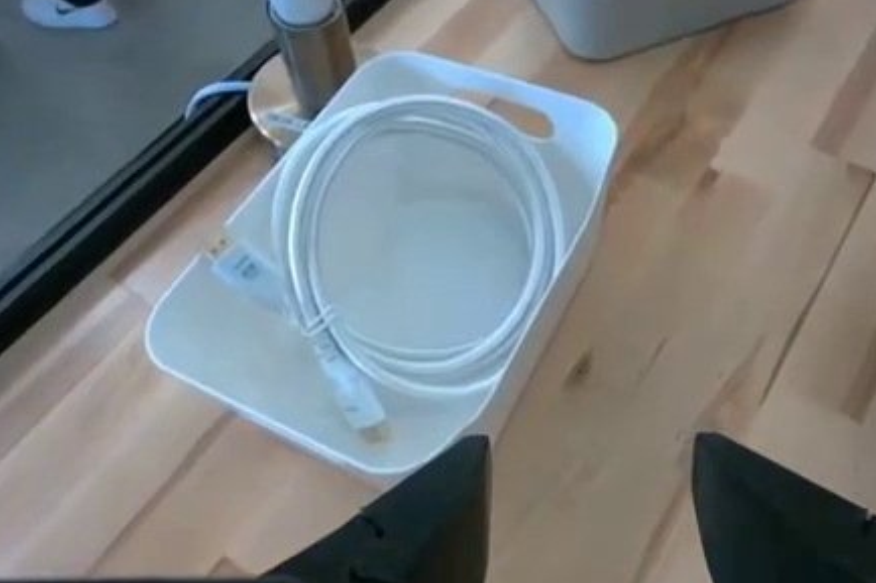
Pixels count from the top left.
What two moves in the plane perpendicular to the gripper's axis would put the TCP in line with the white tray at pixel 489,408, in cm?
Left: 2.8 cm, down: 6.0 cm.

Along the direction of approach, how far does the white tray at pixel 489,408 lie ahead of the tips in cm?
14.5 cm.

